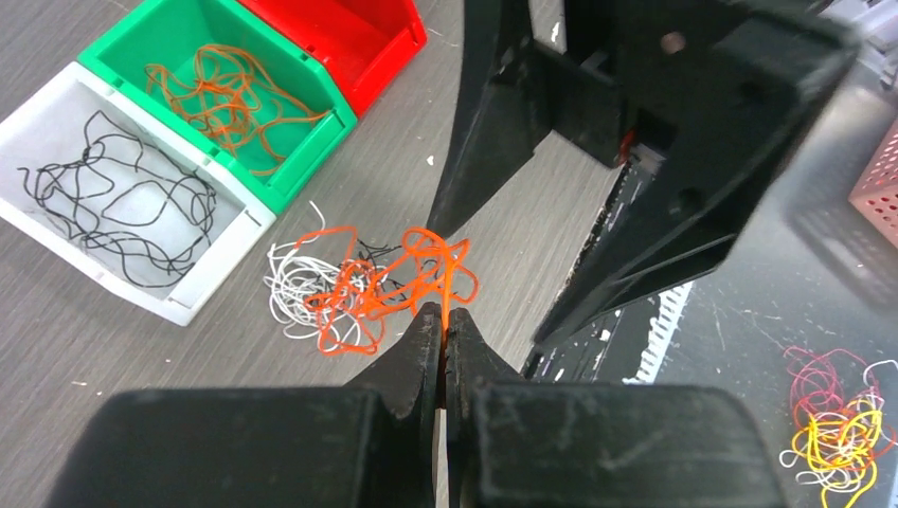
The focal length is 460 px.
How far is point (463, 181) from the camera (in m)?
0.19
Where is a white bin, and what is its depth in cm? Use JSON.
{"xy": [97, 209], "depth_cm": 39.9}
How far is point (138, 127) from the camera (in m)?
0.37
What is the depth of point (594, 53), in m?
0.17
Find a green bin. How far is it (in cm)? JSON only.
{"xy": [160, 34], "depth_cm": 39.1}
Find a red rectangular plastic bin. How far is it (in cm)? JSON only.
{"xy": [363, 36], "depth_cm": 48.8}
